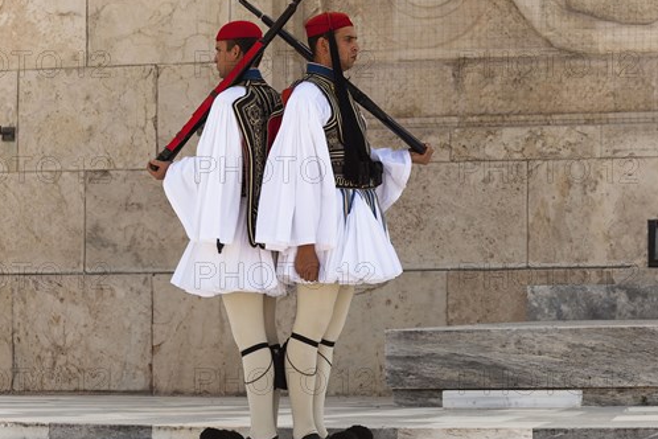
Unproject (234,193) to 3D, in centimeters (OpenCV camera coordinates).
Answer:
(-39, -11, 1284)

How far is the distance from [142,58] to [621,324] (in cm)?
458

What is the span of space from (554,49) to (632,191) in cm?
104

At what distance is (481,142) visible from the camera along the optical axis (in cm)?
1848

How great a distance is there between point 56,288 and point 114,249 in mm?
433

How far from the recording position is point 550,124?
18.4 meters

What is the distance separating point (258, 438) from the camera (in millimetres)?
12881

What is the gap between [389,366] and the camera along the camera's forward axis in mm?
15911

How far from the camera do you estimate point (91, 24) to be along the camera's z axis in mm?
19204

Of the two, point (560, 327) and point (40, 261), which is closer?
point (560, 327)

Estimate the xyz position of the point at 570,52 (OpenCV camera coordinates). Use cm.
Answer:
(145, -100, 1850)

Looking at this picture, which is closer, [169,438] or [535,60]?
[169,438]

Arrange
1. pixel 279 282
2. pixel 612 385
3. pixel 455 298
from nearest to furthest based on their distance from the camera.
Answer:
pixel 279 282
pixel 612 385
pixel 455 298

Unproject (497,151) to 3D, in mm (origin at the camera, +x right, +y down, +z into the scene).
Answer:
(1007, -407, 18433)

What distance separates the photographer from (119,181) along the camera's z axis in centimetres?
1898

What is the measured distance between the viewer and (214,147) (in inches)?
506

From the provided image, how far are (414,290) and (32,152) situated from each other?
2675mm

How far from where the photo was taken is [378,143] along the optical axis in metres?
18.5

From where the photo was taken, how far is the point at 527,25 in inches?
732

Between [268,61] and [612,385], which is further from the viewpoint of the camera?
[268,61]

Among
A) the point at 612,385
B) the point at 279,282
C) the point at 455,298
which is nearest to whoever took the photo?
the point at 279,282

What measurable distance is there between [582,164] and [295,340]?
5.70 meters

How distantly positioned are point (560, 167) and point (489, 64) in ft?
2.73
